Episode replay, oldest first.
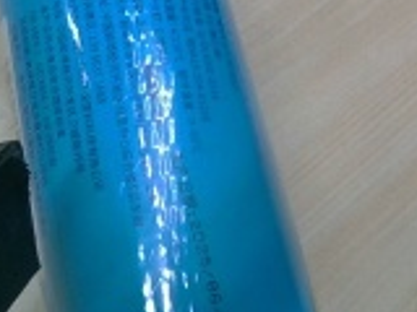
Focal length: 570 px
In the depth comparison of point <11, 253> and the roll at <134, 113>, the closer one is point <11, 253>.
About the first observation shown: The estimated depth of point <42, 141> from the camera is 0.114 metres.
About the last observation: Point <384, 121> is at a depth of 0.196 metres.
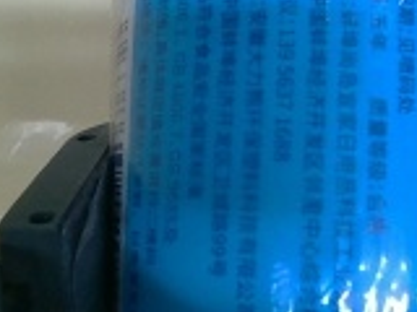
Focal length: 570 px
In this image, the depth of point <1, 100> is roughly 0.220 metres.
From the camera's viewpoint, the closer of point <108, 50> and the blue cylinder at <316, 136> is the blue cylinder at <316, 136>.
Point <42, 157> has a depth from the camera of 0.228 metres.
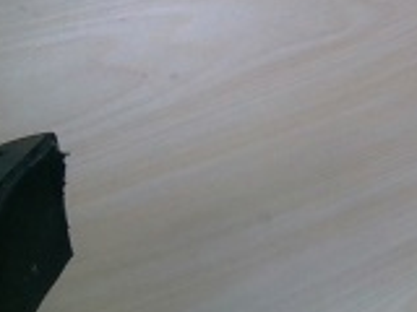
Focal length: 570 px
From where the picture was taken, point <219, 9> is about 0.284 metres away.
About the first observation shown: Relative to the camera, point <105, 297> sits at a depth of 0.105 metres.
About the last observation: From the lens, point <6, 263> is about 0.080 metres away.
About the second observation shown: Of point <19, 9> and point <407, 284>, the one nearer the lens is point <407, 284>.
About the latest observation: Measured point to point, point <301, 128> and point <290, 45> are 0.044 metres apart.
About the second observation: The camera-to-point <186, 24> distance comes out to 0.067 metres.
